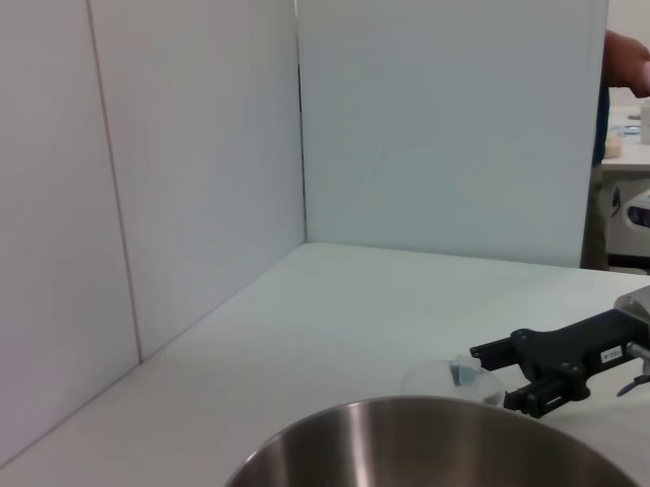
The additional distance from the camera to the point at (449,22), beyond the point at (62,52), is twenty-eight centimetres.
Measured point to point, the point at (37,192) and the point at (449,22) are fifty-four centimetres apart.
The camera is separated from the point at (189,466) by forty-eight centimetres.
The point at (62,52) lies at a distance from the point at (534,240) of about sixty-one centimetres.
